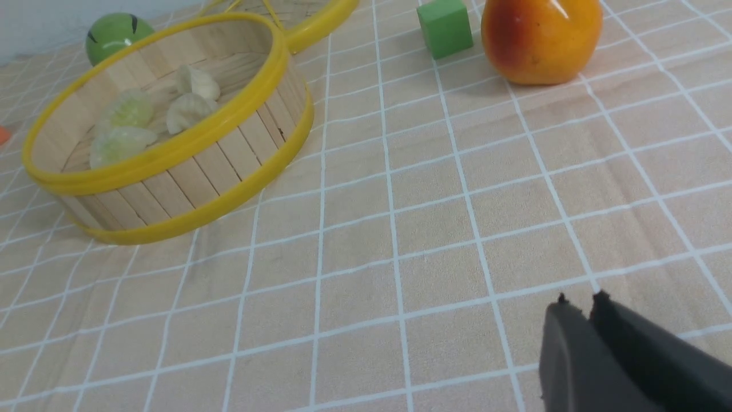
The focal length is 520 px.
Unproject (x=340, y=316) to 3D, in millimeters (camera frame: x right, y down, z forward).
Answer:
(-15, 55, 275)

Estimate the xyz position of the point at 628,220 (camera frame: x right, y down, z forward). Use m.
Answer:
(0.131, 0.004, 0.261)

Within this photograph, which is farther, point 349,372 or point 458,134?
point 458,134

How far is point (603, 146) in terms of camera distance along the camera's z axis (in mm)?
300

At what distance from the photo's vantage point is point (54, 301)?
0.34 meters

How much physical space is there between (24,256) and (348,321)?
266 mm

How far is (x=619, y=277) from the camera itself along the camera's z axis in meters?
0.24

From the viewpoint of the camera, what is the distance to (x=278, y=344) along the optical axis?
0.901 feet

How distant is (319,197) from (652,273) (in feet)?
0.65

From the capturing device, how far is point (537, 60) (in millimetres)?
325

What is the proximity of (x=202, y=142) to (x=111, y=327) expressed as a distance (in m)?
0.12

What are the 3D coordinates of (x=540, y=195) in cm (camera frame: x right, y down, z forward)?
(9.6, -0.9, 29.0)

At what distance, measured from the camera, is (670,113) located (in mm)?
302

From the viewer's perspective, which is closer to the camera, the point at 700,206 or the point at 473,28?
the point at 700,206

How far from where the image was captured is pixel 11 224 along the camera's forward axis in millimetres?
415

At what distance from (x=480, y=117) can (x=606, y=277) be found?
0.15m

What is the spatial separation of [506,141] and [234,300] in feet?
0.63

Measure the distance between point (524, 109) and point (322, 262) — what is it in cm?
16.7

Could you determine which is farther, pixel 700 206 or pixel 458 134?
pixel 458 134

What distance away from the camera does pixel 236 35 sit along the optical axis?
43.3cm

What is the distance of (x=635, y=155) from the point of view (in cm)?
28.9
